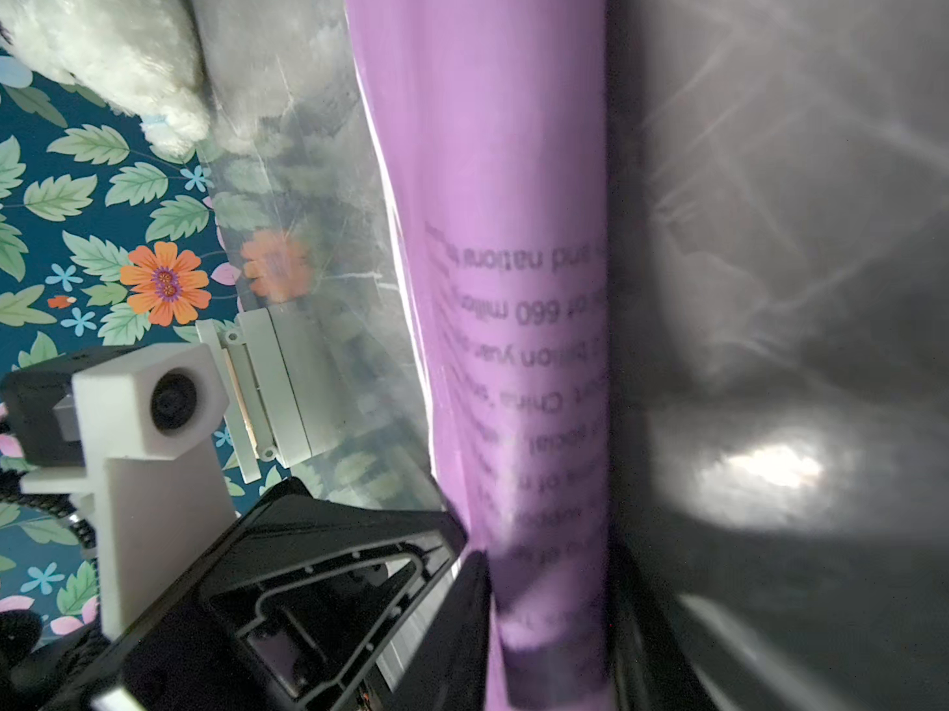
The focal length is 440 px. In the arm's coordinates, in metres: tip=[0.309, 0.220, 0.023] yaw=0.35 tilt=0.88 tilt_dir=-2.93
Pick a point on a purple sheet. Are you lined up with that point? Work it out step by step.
Purple sheet: at (474, 25)
Going straight down, the gripper lands at: (586, 537)
Gap right in the picture ~ 0.000 m
Gap up in the picture ~ 0.095 m
Picture right, in the arm's axes = (cos(yaw), sin(yaw)) = (cos(0.35), sin(0.35)) = (0.939, 0.343)
Picture up, in the arm's axes = (-sin(yaw), cos(yaw)) = (-0.343, 0.939)
Move = gap right * picture right + gap up * picture up = 0.000 * (0.939, 0.343) + 0.095 * (-0.343, 0.939) = (-0.033, 0.089) m
Target = tip + move = (0.309, 0.220) + (-0.033, 0.089) = (0.276, 0.309) m
Length of the move = sqrt((-0.033)**2 + 0.089**2) = 0.095 m
Lined up (within 0.02 m)? 0.095 >= 0.02, so no
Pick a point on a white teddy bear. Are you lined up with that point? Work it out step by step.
White teddy bear: at (84, 9)
Going straight down, the gripper lands at: (586, 537)
Gap right in the picture ~ -0.389 m
Gap up in the picture ~ 0.160 m
Picture right, in the arm's axes = (cos(yaw), sin(yaw)) = (cos(0.35), sin(0.35)) = (0.939, 0.343)
Picture up, in the arm's axes = (-sin(yaw), cos(yaw)) = (-0.343, 0.939)
Move = gap right * picture right + gap up * picture up = -0.389 * (0.939, 0.343) + 0.160 * (-0.343, 0.939) = (-0.420, 0.017) m
Target = tip + move = (0.309, 0.220) + (-0.420, 0.017) = (-0.111, 0.237) m
Length of the move = sqrt((-0.420)**2 + 0.017**2) = 0.420 m
Lined up (within 0.02 m)? 0.420 >= 0.02, so no
